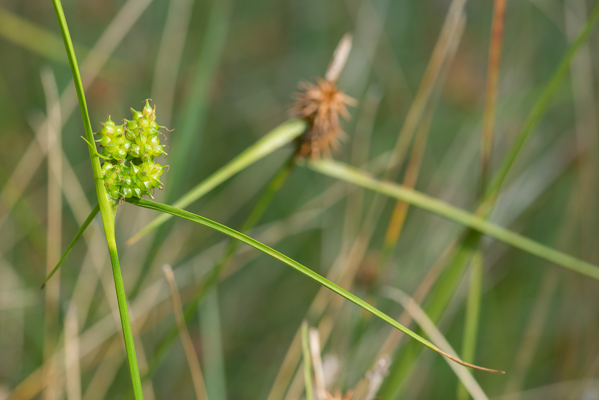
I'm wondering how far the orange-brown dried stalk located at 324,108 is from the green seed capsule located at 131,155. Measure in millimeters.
Straight line: 38 mm.

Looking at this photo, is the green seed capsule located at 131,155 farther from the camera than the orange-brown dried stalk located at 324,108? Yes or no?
no

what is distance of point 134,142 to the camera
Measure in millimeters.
It's roughly 79 mm from the lens.

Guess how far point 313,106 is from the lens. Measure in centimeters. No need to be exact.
Approximately 11 cm.

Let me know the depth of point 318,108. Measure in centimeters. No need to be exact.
About 11 cm.

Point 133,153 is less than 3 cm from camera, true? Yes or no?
no

